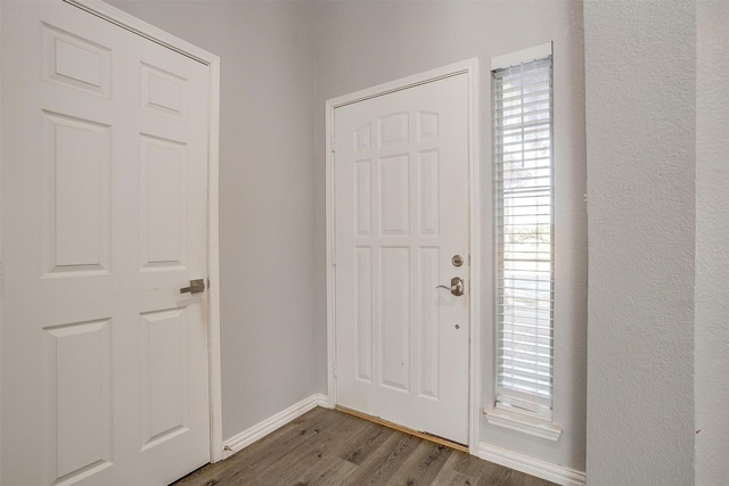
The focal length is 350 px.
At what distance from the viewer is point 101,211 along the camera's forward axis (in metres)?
1.45

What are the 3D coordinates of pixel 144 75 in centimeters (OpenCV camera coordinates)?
(-100, -76, 158)

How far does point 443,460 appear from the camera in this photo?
184 cm

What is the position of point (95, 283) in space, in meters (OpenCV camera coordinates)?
(-1.11, 0.17, 1.43)

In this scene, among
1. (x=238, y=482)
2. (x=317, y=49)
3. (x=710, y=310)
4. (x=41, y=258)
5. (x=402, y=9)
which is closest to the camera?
(x=710, y=310)

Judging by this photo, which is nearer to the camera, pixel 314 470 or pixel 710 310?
pixel 710 310

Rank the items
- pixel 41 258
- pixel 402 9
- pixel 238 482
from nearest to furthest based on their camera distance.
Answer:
pixel 41 258 < pixel 238 482 < pixel 402 9

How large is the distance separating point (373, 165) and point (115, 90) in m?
1.35

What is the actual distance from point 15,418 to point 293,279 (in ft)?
4.55

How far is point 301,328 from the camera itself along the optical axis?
2.39 m

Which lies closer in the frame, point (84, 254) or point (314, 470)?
point (84, 254)

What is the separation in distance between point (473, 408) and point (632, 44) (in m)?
1.71

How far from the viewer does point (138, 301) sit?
156cm

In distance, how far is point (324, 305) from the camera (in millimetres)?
2463

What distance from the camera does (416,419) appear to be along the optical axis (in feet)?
6.80

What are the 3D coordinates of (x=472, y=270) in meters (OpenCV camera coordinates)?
(0.58, 0.15, 1.87)

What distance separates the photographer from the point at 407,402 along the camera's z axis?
2105mm

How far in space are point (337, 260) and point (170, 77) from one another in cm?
138

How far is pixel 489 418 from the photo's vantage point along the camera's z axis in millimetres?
1829

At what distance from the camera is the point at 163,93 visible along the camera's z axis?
5.41 ft

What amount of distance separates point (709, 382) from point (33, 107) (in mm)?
2346

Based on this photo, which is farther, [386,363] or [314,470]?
[386,363]

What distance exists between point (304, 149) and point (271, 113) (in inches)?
13.1
